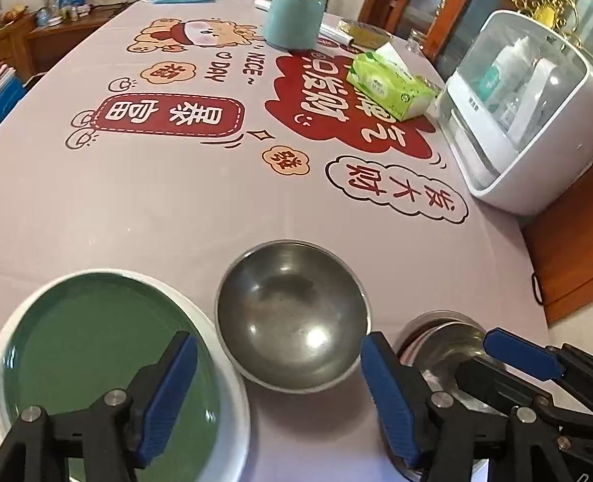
Input: Tell me the distance between the camera and the teal jar at (295, 18). Measure in mm. Tell me briefly.
Output: 475 mm.
Input: Can you estimate how far the printed tablecloth at (176, 199) is from the small steel bowl at (292, 316)? Measure in mm. Tell me briefly.
Output: roughly 169 mm
Input: What is the depth value of the green plate at (100, 361)? Measure in mm. Tell me briefly.
Output: Estimated at 175 mm.
Input: depth of the green tissue pack at (387, 83)
Measure in mm. Tell me briefly.
Output: Approximately 449 mm.
Input: Depth reading at the printed tablecloth at (176, 199)? Measure in mm. Tell me briefly.
Output: Around 295 mm.
Input: Tell me the distance between the camera and the white plate at (238, 430). Measure in mm. Tell me briefly.
Output: That's 186 mm.
Input: The small steel bowl at (292, 316) is less than 100 mm from camera, true?
Output: No
Input: how far away is the spot at (411, 190) from the camera in this shot
Measure in mm. Tell me briefly.
Output: Approximately 392 mm.
